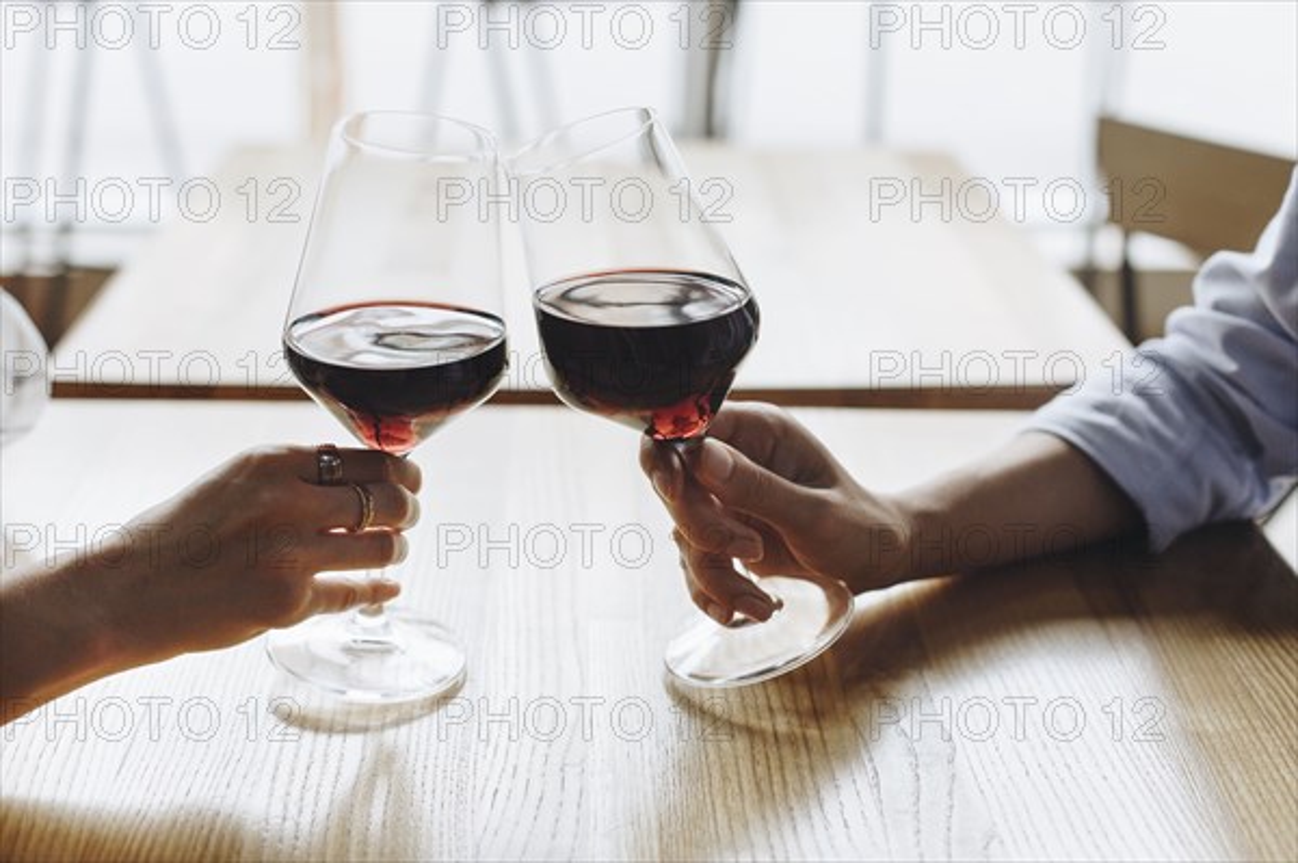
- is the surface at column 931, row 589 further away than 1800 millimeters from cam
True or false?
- false
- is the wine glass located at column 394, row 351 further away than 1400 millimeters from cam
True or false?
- false
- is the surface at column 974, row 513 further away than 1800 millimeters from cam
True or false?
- false
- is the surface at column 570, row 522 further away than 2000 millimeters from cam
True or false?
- false
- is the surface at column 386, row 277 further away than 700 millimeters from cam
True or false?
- true
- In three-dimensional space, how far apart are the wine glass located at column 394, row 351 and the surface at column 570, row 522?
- I'd say 20.6 centimeters.
